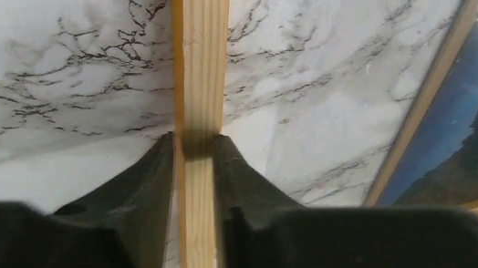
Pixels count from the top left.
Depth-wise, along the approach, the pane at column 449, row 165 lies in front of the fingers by 4.8 centimetres.
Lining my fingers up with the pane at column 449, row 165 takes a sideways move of 18.1 centimetres to the right.
